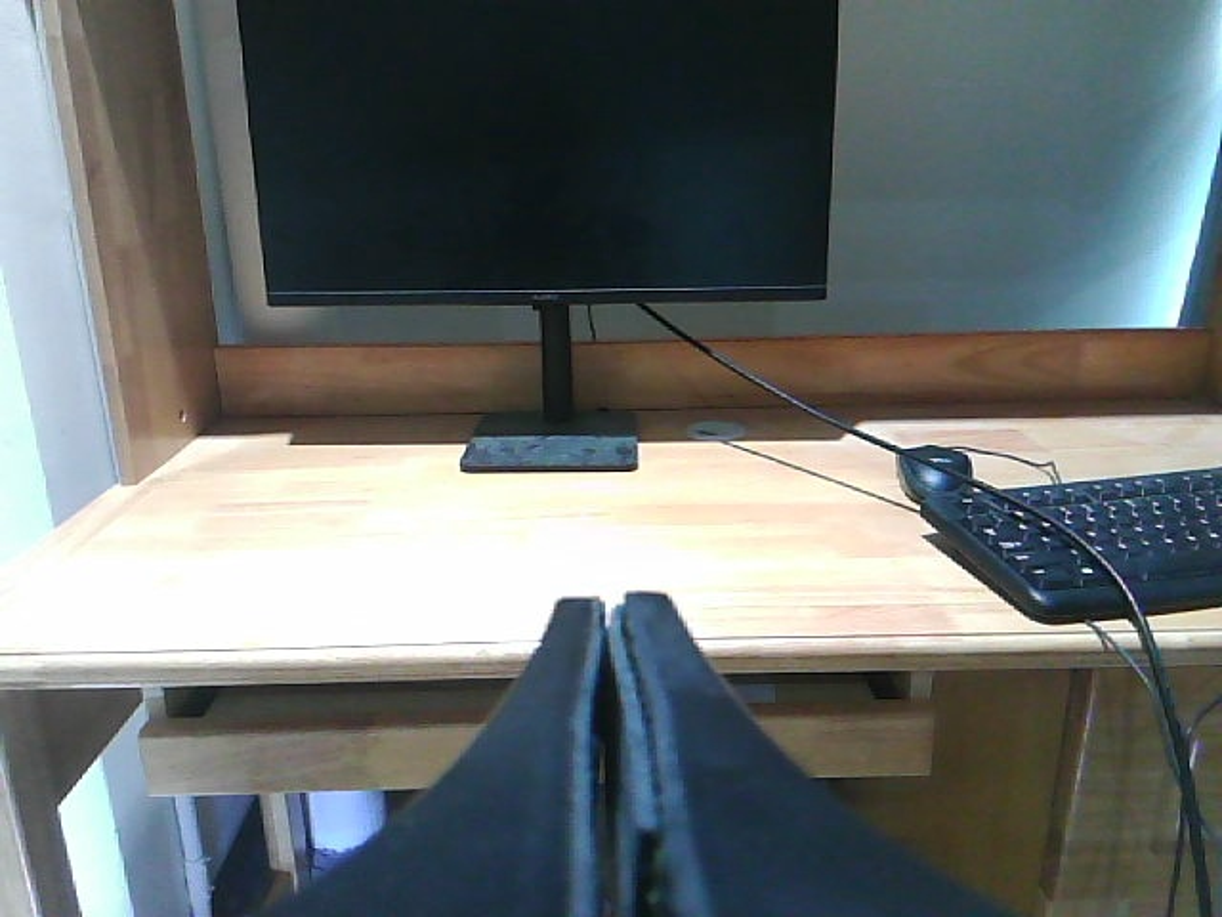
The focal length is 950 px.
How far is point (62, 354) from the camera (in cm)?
88.3
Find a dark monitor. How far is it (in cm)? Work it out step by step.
Position in the image: (545, 142)
Opposite edges: (260, 235), (827, 235)
Size in the image = 827 − 260 = 567 px
Actual size ≈ 53.0 cm
Distance = focal length × actual size ÷ size in the image = 950 × 53.0 ÷ 567 = 88.8 cm
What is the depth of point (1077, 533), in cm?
68.4
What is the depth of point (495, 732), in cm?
8.3
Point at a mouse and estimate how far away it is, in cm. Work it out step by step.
Position in the image: (934, 469)
Opposite edges: (901, 479), (971, 461)
Size in the image = √((971 − 901)² + (479 − 461)²) = 72 px
Actual size ≈ 6.2 cm
Distance = focal length × actual size ÷ size in the image = 950 × 6.2 ÷ 72 = 81.8 cm
